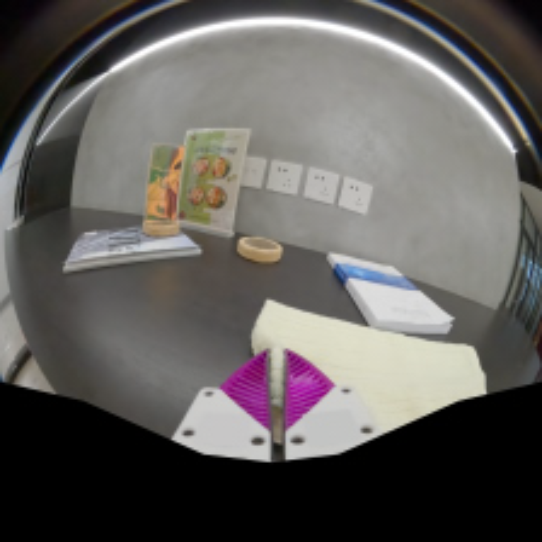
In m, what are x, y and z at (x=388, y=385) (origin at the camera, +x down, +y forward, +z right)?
(0.115, 0.163, 0.117)

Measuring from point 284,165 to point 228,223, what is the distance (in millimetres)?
225

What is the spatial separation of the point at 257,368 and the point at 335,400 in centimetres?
5.4

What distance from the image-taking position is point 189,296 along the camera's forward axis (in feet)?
0.919

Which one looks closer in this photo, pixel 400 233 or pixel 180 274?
pixel 180 274

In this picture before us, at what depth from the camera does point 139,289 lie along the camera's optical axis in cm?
26.3

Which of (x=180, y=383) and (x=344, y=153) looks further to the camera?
(x=344, y=153)

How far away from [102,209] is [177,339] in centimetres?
90.6

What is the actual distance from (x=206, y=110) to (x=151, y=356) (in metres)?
0.693

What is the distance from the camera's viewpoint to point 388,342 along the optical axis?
23.3 centimetres

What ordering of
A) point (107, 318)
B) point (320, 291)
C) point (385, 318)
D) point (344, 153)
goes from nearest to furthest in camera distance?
point (107, 318), point (385, 318), point (320, 291), point (344, 153)

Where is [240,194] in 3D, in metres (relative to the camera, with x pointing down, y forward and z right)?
(-0.220, 0.587, -0.089)

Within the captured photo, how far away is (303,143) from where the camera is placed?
509mm

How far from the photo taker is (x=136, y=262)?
0.338 m

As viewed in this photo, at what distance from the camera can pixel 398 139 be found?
446mm

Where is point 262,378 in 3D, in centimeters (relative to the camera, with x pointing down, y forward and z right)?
(6.3, 11.2, -0.5)

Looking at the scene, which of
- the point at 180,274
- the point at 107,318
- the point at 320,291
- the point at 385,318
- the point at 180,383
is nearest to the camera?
the point at 180,383

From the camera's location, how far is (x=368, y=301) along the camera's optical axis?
0.321m

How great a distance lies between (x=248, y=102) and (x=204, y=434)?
712 mm

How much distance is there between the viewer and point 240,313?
0.886ft

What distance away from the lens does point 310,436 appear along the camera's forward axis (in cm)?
6.2

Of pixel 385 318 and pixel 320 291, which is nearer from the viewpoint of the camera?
pixel 385 318

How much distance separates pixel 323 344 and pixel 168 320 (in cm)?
18.0
